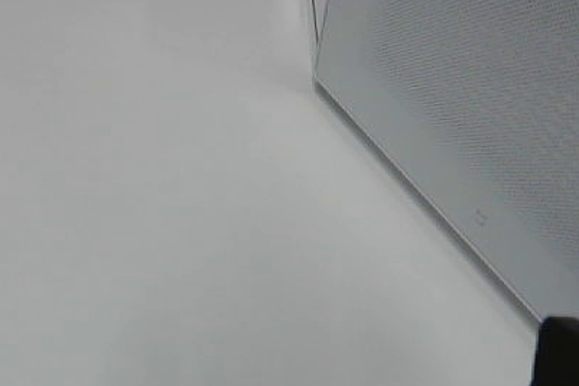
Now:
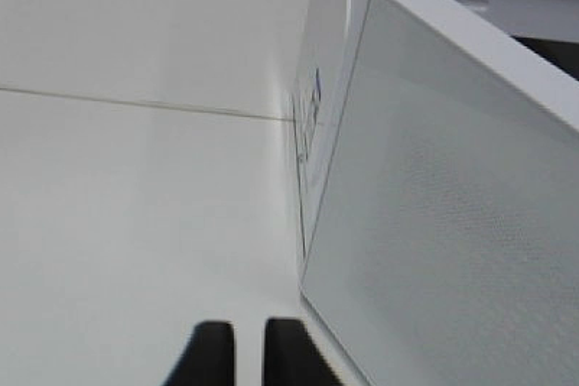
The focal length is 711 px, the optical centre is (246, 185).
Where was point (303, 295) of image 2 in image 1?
[318, 83]
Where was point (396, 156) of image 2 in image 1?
out of view
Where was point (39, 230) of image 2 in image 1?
[56, 37]
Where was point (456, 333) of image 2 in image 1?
[464, 79]
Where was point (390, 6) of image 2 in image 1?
out of view
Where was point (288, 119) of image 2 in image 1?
out of view
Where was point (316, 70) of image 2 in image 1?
out of view
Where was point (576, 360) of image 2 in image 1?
[577, 72]
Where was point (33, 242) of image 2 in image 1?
[51, 48]
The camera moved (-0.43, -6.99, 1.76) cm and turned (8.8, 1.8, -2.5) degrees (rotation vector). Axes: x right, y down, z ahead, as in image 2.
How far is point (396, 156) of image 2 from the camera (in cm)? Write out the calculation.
Same point in image 1: out of view, so can't triangulate
Depth ≈ 38.9 cm
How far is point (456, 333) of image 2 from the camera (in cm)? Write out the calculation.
Same point in image 1: (464, 79)
Lens distortion: small
With the camera's turn undone = (464, 79) rotated by (-8.8, -1.8, 2.5) degrees = (440, 198)
Shift in y = 198 - 333 = -135 px
Pixels from centre = 198 - 185 = 13 px
Depth = (focal length * move down - pixels from centre * move ahead) / shift = (711 * (-6.99) - 13 * 1.76) / (-135) = (-4969.89 - 22.88) / (-135) = -4992.77 / (-135) = 37.0 cm
